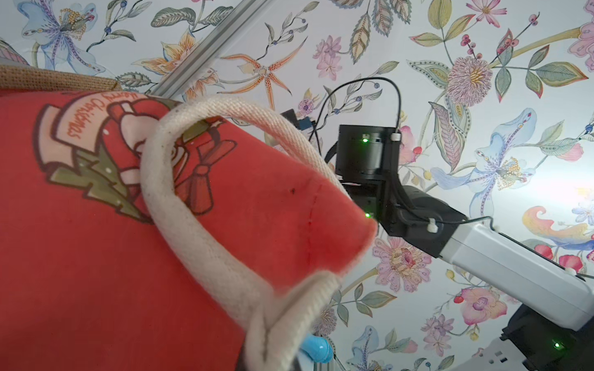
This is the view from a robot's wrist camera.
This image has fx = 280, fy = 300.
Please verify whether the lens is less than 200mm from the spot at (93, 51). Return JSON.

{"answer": false}

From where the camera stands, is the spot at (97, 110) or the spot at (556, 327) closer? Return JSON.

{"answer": "spot at (97, 110)"}

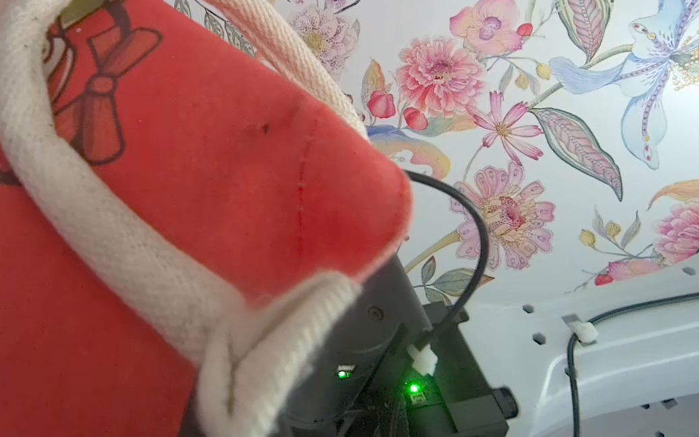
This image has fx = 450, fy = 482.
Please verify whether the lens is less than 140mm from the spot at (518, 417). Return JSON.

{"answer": false}

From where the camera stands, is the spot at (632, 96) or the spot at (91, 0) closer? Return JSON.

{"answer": "spot at (91, 0)"}

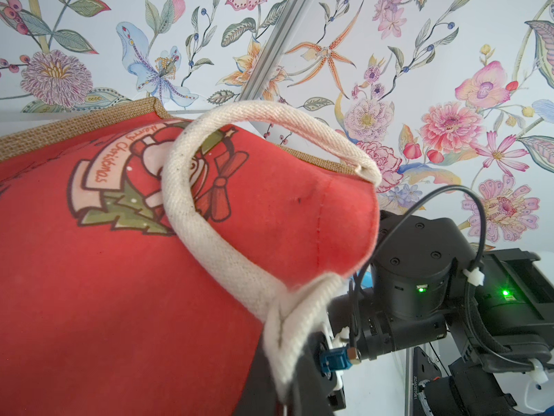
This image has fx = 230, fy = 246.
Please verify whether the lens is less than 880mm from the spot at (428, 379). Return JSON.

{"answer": true}

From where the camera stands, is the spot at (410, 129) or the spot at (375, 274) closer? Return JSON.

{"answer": "spot at (375, 274)"}

